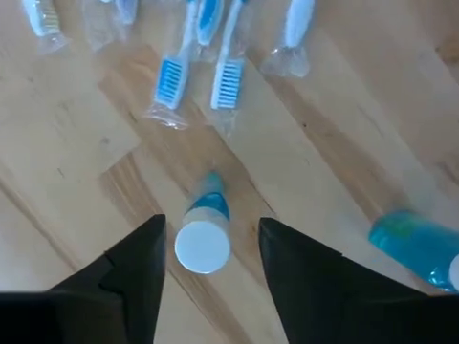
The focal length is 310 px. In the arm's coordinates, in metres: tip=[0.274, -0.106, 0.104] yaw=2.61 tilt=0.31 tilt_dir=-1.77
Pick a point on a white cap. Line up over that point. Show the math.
White cap: pixel (203, 248)
Spot straight below the gripper: (214, 220)
Offset right in the picture ≈ -0.004 m
Offset up in the picture ≈ -0.011 m
Picture right, in the arm's axes = (cos(yaw), sin(yaw)) = (cos(2.61), sin(2.61)) = (-0.862, 0.507)
Picture up, in the arm's axes = (-sin(yaw), cos(yaw)) = (-0.507, -0.862)
Move = offset right × picture right + offset up × picture up = -0.004 × (-0.862, 0.507) + (-0.011) × (-0.507, -0.862) = (0.009, 0.007) m
Target = tip + move = (0.274, -0.106) + (0.009, 0.007) = (0.283, -0.099) m
Length of the move = √(0.009² + 0.007²) = 0.011 m
Lined up already (within 0.02 m)? 0.011 < 0.02, so yes
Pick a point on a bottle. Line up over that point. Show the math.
Bottle: pixel (441, 252)
Spot straight below the gripper: (214, 220)
Offset right in the picture ≈ 0.110 m
Offset up in the picture ≈ -0.022 m
Picture right, in the arm's axes = (cos(yaw), sin(yaw)) = (cos(2.61), sin(2.61)) = (-0.862, 0.507)
Picture up, in the arm's axes = (-sin(yaw), cos(yaw)) = (-0.507, -0.862)
Move = offset right × picture right + offset up × picture up = 0.110 × (-0.862, 0.507) + (-0.022) × (-0.507, -0.862) = (-0.084, 0.075) m
Target = tip + move = (0.274, -0.106) + (-0.084, 0.075) = (0.190, -0.031) m
Length of the move = √((-0.084)² + 0.075²) = 0.113 m
Lined up already (within 0.02 m)? 0.113 ≥ 0.02, so no
